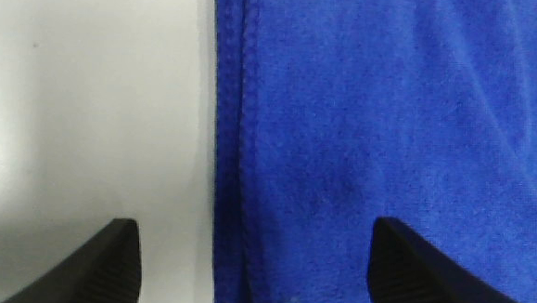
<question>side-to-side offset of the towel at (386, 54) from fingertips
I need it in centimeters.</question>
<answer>That's 4.5 centimeters right.</answer>
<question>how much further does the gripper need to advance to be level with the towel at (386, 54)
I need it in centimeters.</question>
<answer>The towel at (386, 54) is 4.9 centimeters ahead.</answer>
